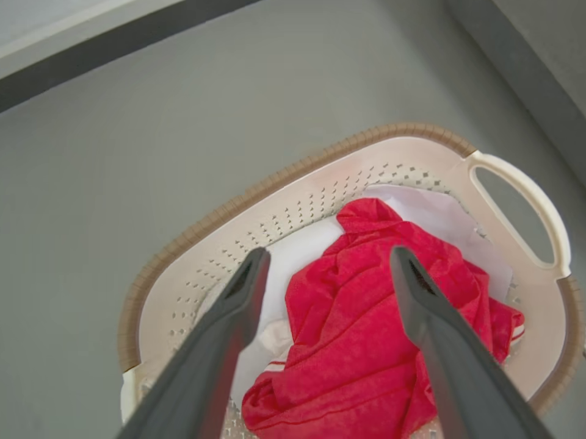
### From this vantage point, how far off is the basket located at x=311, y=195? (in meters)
It's roughly 0.269 m from the lens.

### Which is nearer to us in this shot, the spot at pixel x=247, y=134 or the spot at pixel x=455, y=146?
The spot at pixel x=455, y=146 is closer.

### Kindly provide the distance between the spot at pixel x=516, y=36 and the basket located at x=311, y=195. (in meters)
They're about 0.288 m apart.

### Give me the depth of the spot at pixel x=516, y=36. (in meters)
It's roughly 0.300 m from the lens.

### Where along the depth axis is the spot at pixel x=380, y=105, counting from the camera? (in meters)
Maybe 0.419 m.

